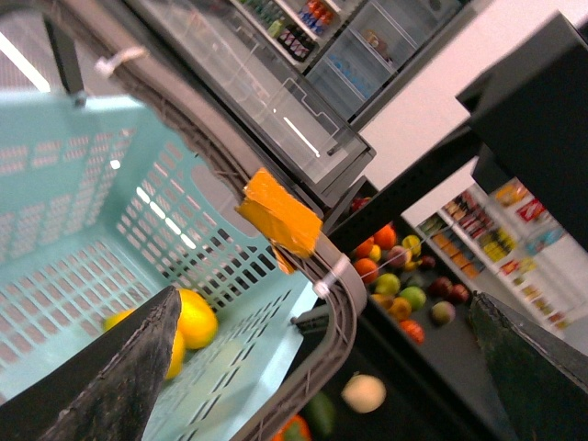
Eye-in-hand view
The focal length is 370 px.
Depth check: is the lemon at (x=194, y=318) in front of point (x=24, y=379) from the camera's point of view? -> no
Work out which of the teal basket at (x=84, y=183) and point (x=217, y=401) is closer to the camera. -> point (x=217, y=401)
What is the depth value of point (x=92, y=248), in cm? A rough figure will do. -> 45 centimeters
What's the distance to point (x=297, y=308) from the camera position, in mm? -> 340 millimeters
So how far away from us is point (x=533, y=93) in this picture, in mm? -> 318 millimeters
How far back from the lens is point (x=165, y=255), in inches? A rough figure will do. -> 19 inches
